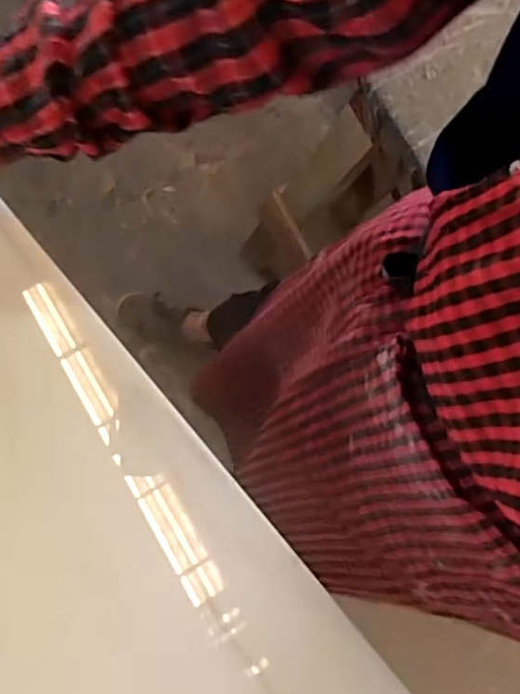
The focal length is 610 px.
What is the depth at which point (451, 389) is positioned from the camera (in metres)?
0.30

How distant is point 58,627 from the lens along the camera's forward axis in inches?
15.29

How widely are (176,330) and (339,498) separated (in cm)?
71.6

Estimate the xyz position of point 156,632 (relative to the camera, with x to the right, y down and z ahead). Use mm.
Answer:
(-71, 178, 401)

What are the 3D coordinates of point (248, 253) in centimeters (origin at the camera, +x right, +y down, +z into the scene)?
(-3.7, -20.0, 125.2)

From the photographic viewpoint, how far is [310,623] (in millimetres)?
353

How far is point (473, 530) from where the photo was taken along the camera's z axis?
0.38 metres

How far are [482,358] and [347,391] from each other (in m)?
0.17

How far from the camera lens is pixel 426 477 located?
388 millimetres

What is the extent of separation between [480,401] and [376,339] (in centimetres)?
12.1

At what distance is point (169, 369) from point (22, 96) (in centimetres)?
90.9

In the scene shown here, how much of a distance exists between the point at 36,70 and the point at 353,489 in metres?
0.36

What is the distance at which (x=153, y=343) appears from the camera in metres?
1.16

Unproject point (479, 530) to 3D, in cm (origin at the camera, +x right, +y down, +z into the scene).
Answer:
(11.1, 9.5, 37.3)

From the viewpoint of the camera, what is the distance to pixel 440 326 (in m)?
0.29

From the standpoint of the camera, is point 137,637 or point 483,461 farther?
point 137,637

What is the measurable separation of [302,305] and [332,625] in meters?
0.27

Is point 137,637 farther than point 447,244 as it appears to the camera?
Yes

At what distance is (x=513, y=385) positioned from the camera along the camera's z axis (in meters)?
0.28

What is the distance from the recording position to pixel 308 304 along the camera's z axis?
545 millimetres
